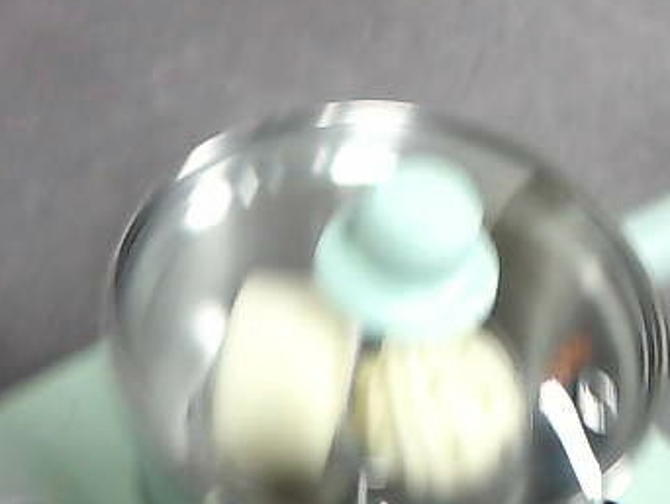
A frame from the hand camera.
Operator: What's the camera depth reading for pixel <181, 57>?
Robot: 53.3 cm
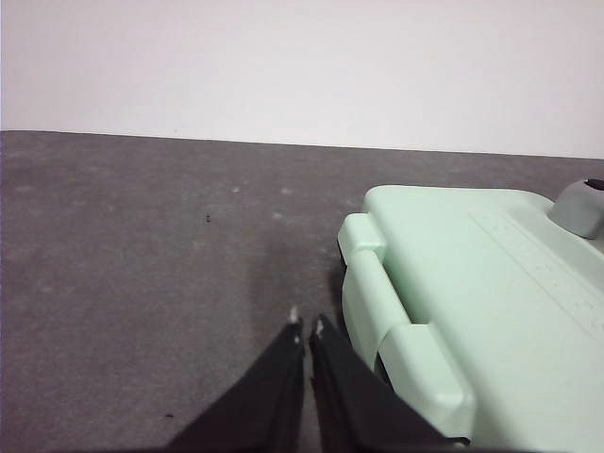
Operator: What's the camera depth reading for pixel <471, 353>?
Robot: 19.2 cm
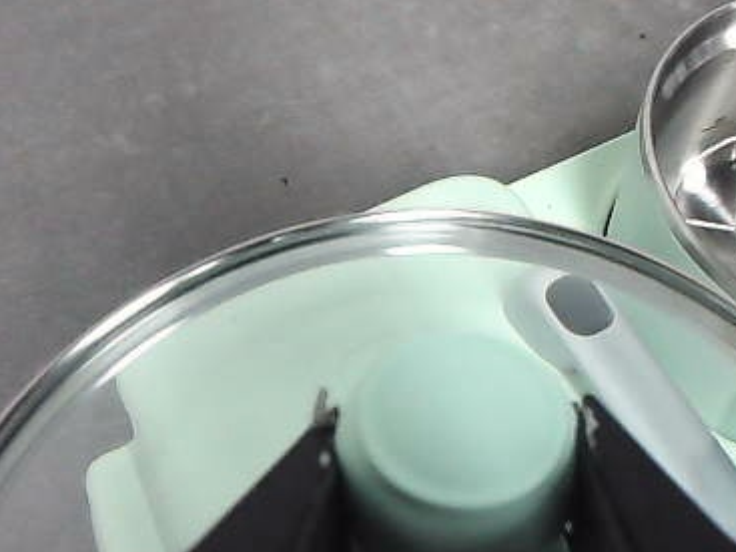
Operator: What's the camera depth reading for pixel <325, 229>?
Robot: 17.6 cm
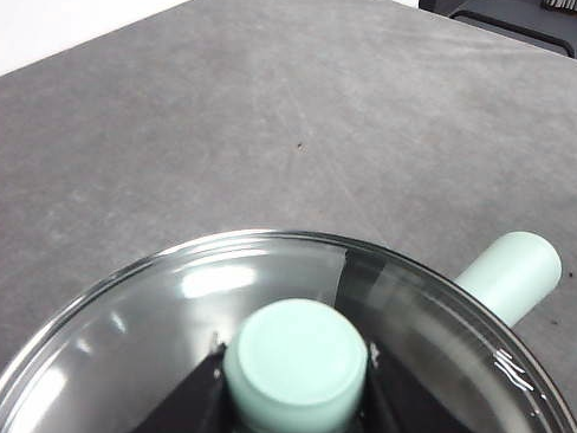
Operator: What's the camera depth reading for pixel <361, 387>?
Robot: 10.0 cm
